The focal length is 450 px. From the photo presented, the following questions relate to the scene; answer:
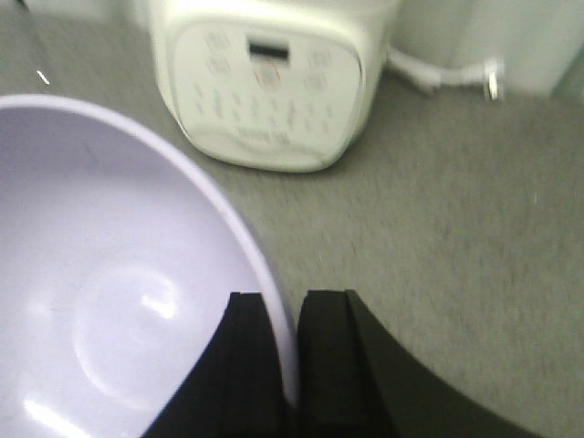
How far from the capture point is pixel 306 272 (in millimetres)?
399

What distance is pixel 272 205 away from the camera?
43.6 cm

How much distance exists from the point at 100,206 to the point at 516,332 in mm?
366

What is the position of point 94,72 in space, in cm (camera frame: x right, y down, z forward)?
(-22.6, -15.1, 52.1)

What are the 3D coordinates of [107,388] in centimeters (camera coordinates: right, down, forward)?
(-6.6, 6.5, 16.2)

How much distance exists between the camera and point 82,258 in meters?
0.161

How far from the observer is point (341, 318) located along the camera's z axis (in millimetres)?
103

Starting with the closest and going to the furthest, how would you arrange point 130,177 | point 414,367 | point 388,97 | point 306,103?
1. point 414,367
2. point 130,177
3. point 306,103
4. point 388,97

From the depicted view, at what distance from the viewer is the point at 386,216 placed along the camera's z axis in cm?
45.1

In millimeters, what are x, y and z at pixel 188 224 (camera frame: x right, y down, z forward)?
(-33, 6, 143)

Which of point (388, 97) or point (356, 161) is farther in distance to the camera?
point (388, 97)

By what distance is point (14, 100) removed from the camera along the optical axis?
116 millimetres

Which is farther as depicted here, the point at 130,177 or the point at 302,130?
the point at 302,130

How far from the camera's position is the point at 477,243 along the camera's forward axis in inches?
17.57

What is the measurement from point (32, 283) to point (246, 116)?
242 mm

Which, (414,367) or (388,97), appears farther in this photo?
(388,97)

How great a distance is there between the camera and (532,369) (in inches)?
14.66

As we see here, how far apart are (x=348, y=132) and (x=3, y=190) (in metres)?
0.280

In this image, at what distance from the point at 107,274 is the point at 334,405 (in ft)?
0.366

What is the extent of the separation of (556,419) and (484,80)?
38.0cm

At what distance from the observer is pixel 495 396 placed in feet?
1.162

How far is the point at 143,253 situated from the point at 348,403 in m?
0.101

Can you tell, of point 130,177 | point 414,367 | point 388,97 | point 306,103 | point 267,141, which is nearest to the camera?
point 414,367
